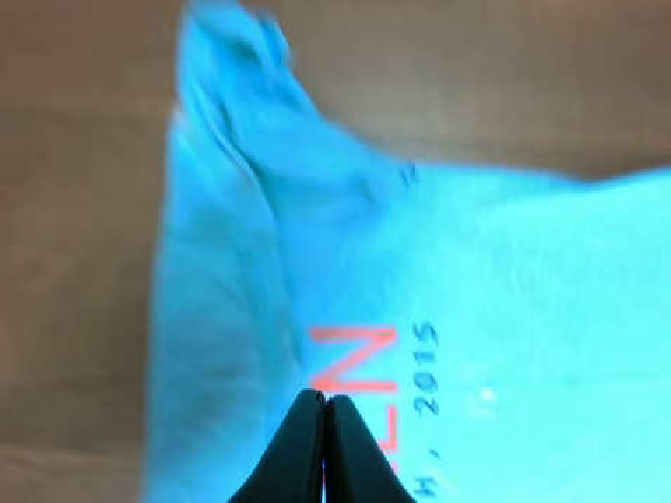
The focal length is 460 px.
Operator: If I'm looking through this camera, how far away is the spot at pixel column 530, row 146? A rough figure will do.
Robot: about 30 centimetres
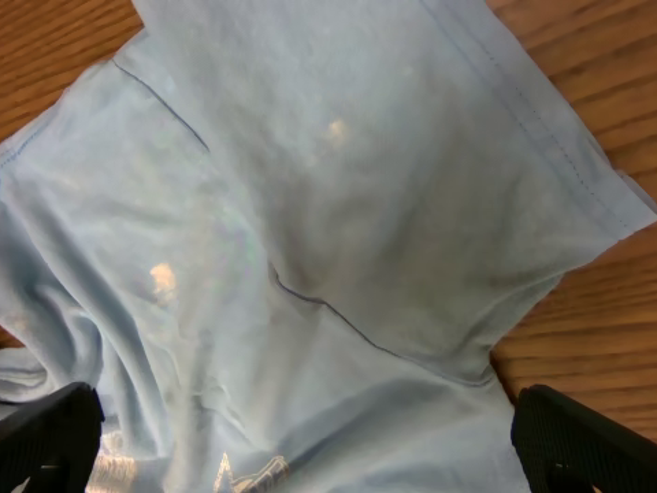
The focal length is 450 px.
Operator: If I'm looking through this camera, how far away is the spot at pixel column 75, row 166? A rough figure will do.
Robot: about 20 centimetres
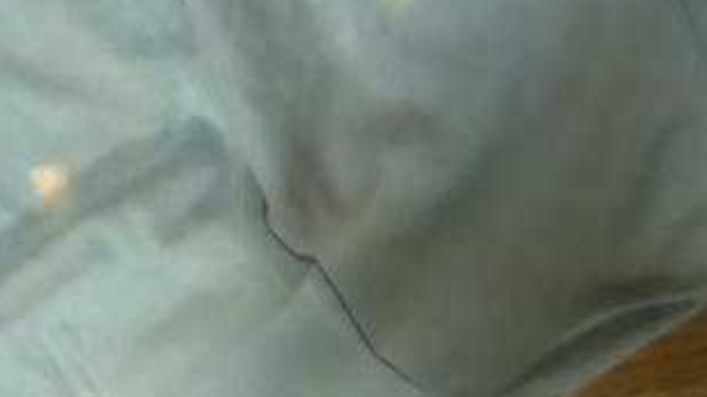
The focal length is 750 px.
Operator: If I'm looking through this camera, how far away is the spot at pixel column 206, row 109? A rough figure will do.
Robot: about 19 centimetres
